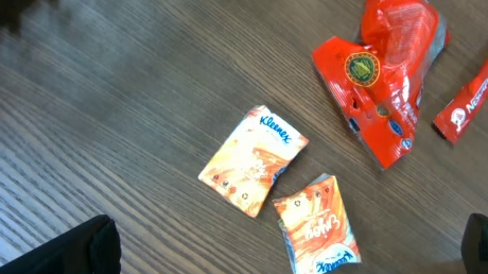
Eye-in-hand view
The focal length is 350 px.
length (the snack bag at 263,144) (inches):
3
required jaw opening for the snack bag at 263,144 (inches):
2
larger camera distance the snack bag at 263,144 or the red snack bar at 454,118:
red snack bar
